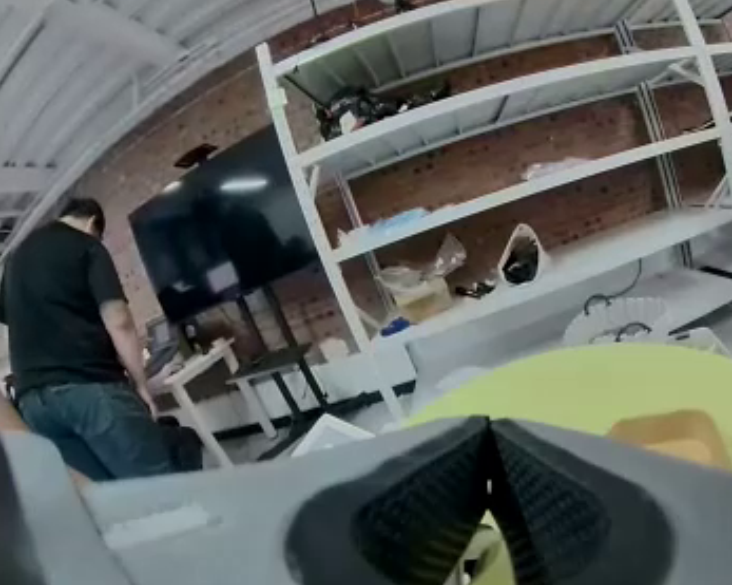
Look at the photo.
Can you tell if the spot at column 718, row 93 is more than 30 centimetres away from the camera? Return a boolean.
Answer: True
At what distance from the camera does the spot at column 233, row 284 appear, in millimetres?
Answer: 1816 millimetres
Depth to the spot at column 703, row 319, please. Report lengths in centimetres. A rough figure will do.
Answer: 109 centimetres
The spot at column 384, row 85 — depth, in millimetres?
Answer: 1695 millimetres
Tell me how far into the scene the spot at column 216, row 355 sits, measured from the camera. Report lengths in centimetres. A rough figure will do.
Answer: 212 centimetres
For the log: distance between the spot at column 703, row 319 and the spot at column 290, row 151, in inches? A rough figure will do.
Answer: 89 inches
